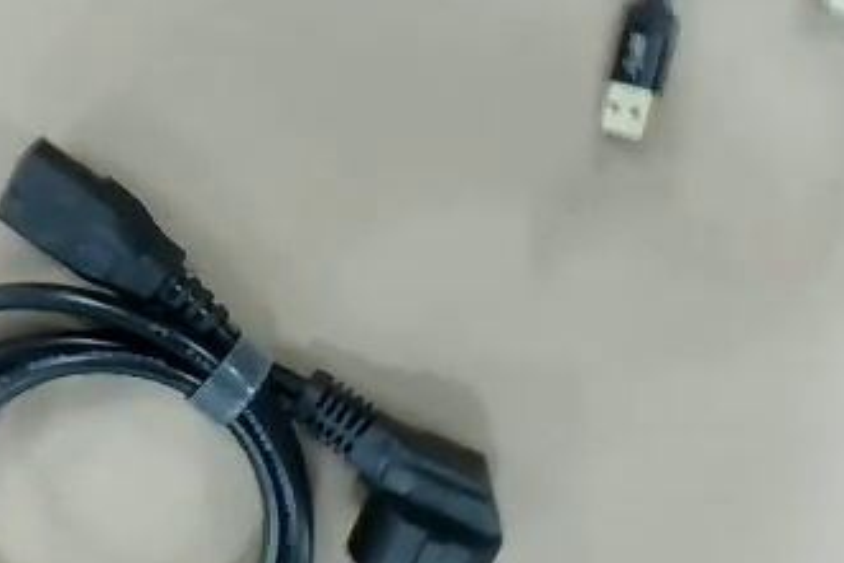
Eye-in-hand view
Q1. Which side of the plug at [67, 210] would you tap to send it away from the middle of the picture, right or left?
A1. right

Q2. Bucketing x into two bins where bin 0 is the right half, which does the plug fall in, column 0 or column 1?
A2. column 1

